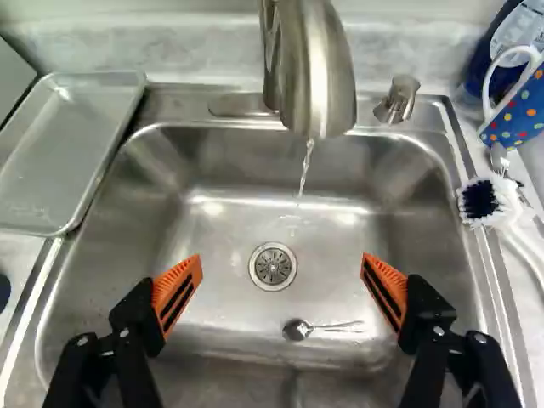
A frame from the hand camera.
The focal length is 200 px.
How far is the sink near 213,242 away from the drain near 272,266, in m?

It comes to 0.15 metres.

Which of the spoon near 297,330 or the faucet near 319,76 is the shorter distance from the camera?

I'd say the faucet.

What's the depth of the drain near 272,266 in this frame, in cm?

Looks like 48 centimetres.

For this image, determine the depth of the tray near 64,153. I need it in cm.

I'd say 34 centimetres.

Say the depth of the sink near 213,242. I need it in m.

About 0.49 metres from the camera.

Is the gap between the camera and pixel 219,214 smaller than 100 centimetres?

Yes

